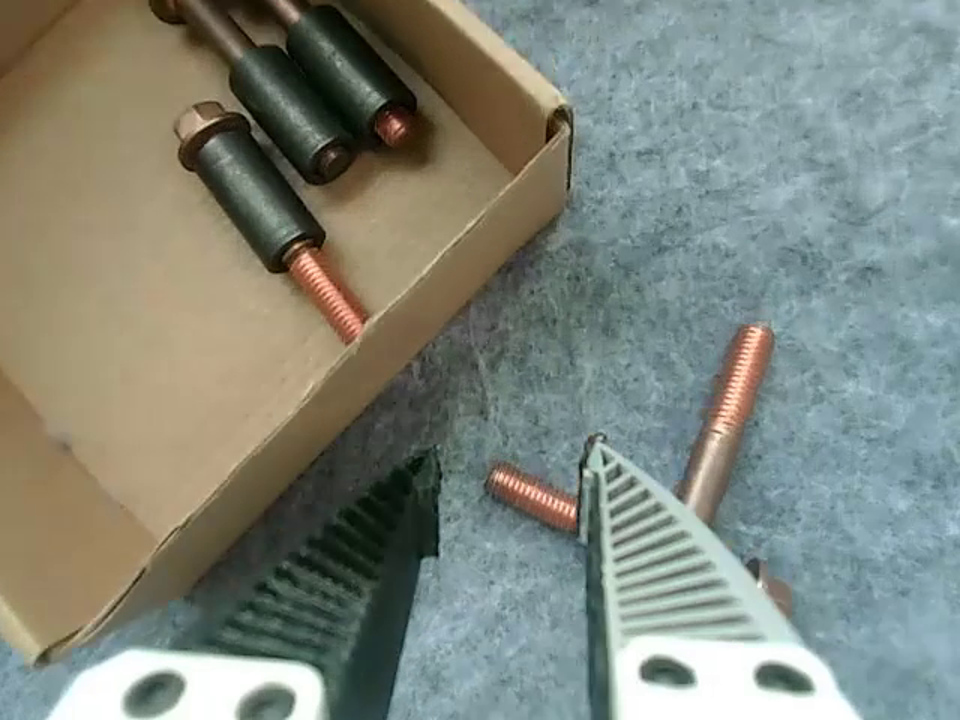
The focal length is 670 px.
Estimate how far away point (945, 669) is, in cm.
15.9
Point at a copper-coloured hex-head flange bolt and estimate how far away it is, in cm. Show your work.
Location: (221, 150)
Opposite edges: (248, 243), (300, 201)
Span in pixels = √((300 - 248)² + (243 - 201)²) = 67 px
Real span ≈ 1.7 cm
Depth = focal length × real span / span in pixels = 670 × 1.7 / 67 = 17.0 cm
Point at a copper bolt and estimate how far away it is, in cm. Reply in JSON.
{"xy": [512, 486], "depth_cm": 17.0}
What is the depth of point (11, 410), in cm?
18.1
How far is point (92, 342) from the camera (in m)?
0.191
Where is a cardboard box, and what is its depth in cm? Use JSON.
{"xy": [174, 381], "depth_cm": 18.7}
